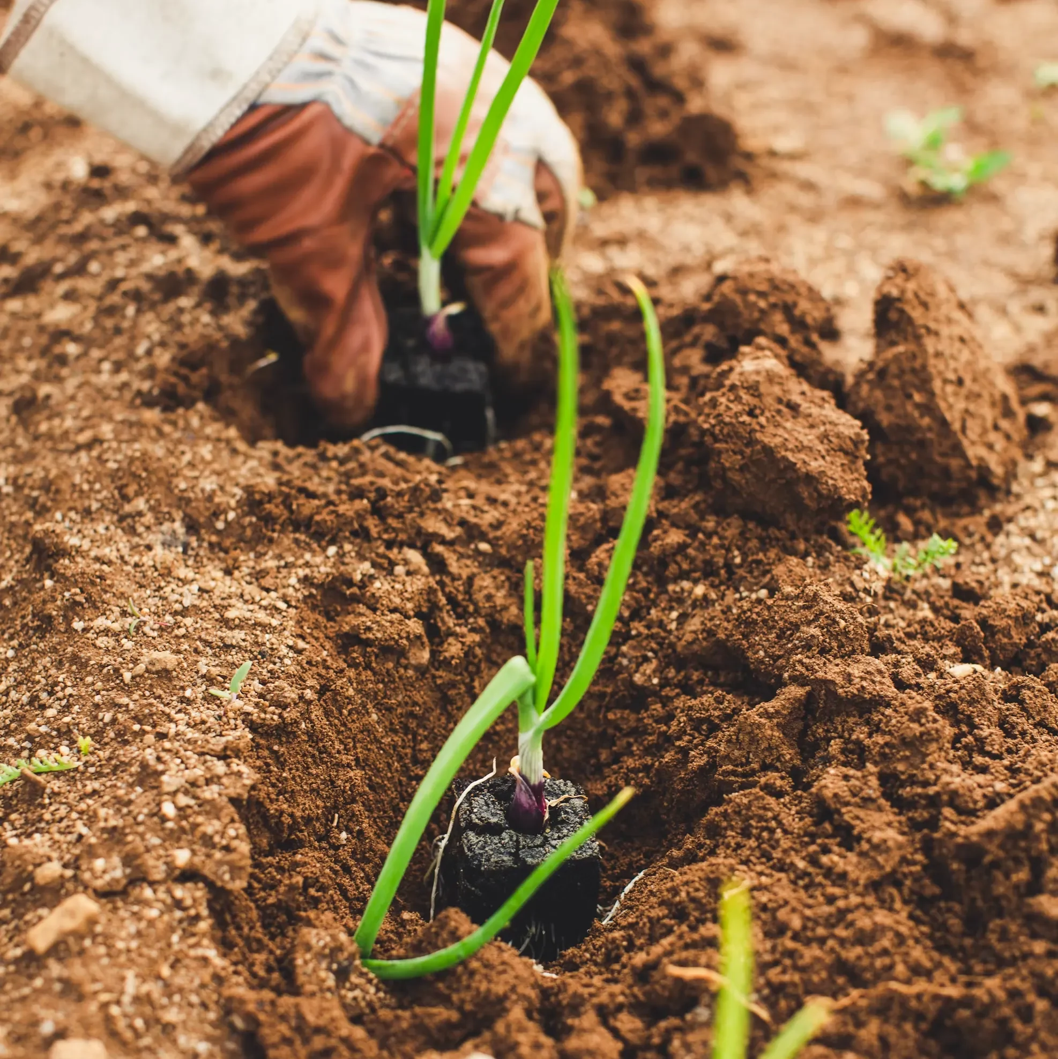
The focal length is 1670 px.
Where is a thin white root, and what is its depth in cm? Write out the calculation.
Location: (449, 836)
Edge pixels: (430, 920), (493, 757)
Size in the image = sqrt((493 - 430)^2 + (920 - 757)^2) = 175 px
True size: about 4.3 cm
Depth = focal length * true size / size in the image = 1670 * 4.3 / 175 = 41.0 cm
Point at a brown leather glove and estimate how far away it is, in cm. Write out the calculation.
Location: (332, 233)
Edge pixels: (205, 160), (548, 322)
Size in the image = sqrt((548 - 205)^2 + (322 - 160)^2) = 379 px
True size: about 10.7 cm
Depth = focal length * true size / size in the image = 1670 * 10.7 / 379 = 47.1 cm
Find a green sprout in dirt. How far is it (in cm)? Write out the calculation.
Location: (534, 668)
Edge pixels: (417, 975), (650, 303)
Size in the image = sqrt((650 - 417)^2 + (975 - 303)^2) = 711 px
True size: about 15.1 cm
Depth = focal length * true size / size in the image = 1670 * 15.1 / 711 = 35.5 cm
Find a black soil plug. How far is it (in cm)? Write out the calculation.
Location: (514, 858)
Edge pixels: (456, 782), (579, 940)
Size in the image = sqrt((579 - 456)^2 + (940 - 782)^2) = 200 px
True size: about 4.8 cm
Depth = focal length * true size / size in the image = 1670 * 4.8 / 200 = 40.1 cm
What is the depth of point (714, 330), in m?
0.491
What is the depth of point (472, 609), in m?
0.447
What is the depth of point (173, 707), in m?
0.404
